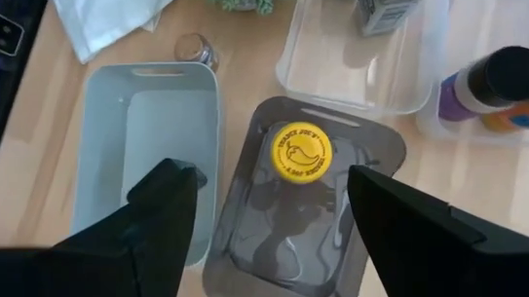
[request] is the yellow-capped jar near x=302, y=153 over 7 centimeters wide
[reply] nope
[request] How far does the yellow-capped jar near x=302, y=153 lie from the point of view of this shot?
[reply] around 25.5 centimeters
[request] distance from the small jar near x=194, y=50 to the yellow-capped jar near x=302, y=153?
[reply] around 16.8 centimeters
